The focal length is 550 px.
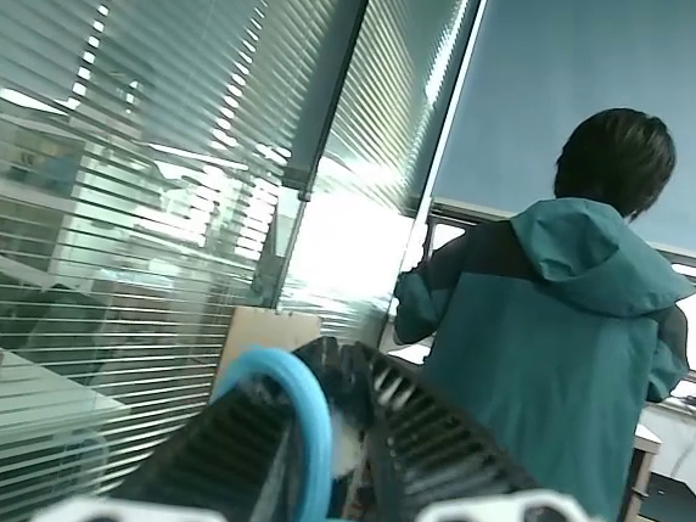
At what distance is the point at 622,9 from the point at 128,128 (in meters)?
1.784

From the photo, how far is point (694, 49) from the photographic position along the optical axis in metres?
1.815

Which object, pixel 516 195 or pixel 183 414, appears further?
pixel 516 195

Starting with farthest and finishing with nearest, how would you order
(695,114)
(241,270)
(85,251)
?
(695,114) > (241,270) > (85,251)

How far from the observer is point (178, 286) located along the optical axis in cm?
107.6

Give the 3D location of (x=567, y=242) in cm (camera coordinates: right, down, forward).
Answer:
(36.5, -3.0, 90.0)

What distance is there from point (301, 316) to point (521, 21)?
139.8cm

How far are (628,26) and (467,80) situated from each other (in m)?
0.570

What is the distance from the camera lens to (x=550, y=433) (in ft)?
2.872

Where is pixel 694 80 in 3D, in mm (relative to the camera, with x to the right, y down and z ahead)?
(1157, -602, 1803)

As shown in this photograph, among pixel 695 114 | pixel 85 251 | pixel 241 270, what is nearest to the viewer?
pixel 85 251

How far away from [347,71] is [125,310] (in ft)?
2.631

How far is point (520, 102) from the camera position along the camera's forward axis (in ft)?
6.509

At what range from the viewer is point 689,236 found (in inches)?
69.38

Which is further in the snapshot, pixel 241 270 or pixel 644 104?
pixel 644 104

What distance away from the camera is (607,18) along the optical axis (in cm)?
191.9

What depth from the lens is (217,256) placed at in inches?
45.09

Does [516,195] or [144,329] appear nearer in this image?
[144,329]

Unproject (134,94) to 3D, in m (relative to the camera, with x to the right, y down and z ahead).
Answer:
(-0.341, -0.267, 0.903)

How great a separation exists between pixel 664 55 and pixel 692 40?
9.8 cm

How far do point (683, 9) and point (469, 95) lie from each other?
76.1cm

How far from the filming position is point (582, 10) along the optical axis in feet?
6.405

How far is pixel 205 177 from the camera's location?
106.9 cm
